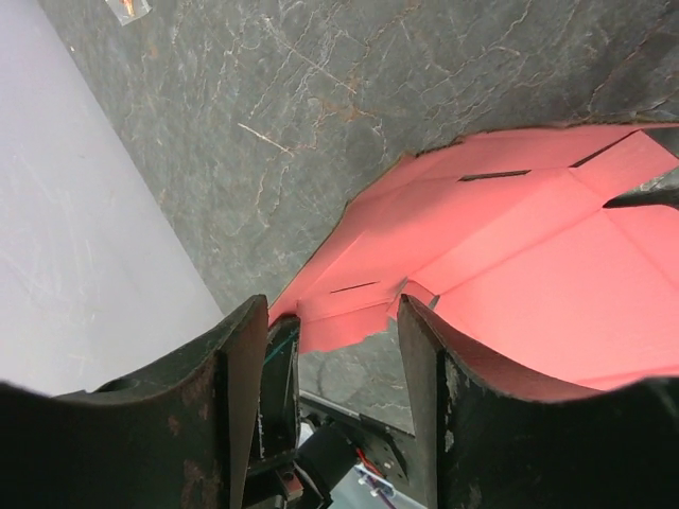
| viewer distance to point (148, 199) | 665 mm. |
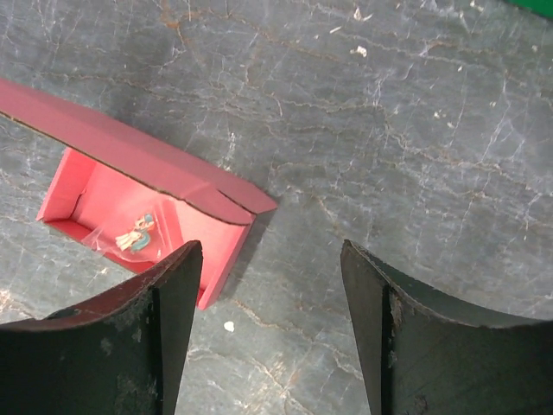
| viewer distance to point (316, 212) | 222 mm. |
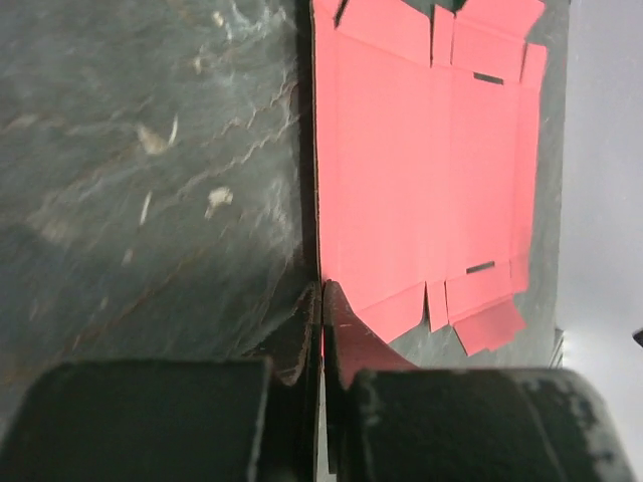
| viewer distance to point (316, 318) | 108 mm. |
